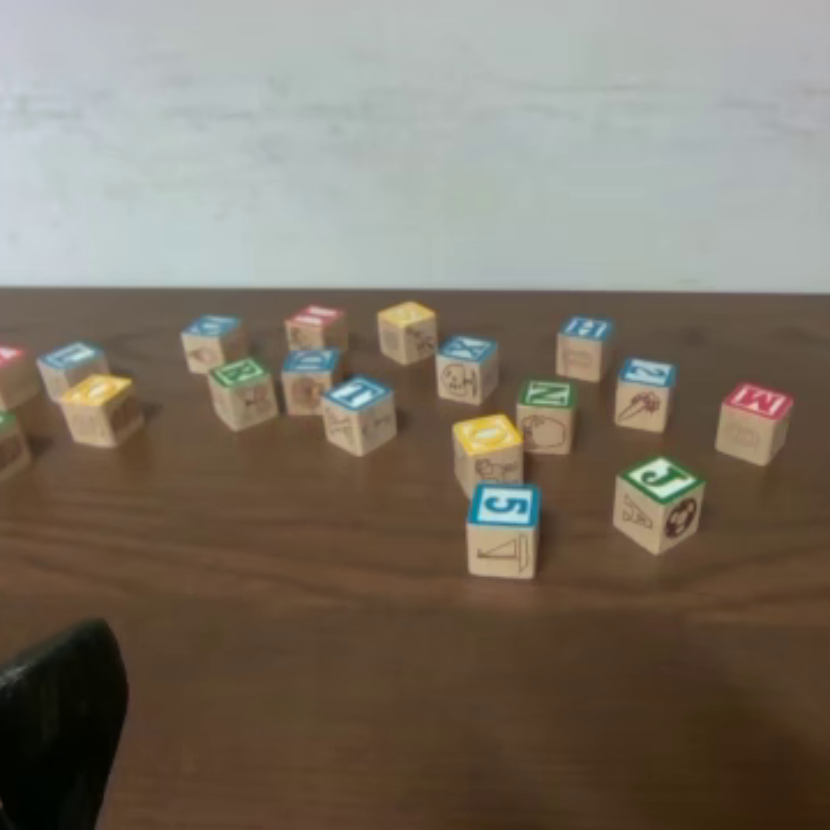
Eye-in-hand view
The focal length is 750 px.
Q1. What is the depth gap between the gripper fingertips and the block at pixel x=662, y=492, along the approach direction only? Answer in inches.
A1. Roughly 8.8 in.

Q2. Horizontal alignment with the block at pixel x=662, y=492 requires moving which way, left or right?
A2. Right.

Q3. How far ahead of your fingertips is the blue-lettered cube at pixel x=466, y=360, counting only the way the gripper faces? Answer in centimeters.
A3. Roughly 35.4 cm.

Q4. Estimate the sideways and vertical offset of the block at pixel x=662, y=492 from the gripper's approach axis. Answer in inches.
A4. 3.1 in to the right, then 4.1 in down.

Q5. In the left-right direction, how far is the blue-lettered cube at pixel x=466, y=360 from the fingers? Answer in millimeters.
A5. 16 mm to the left.

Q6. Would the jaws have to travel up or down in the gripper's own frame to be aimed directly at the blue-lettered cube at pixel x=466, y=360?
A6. Down.

